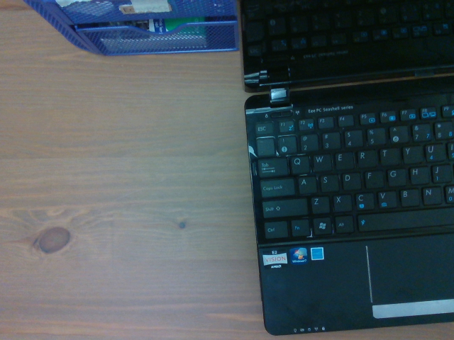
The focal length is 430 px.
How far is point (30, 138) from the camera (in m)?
0.368
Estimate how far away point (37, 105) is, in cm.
37.0
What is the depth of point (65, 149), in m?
0.366
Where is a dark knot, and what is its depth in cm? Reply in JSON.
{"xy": [50, 240], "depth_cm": 36.1}
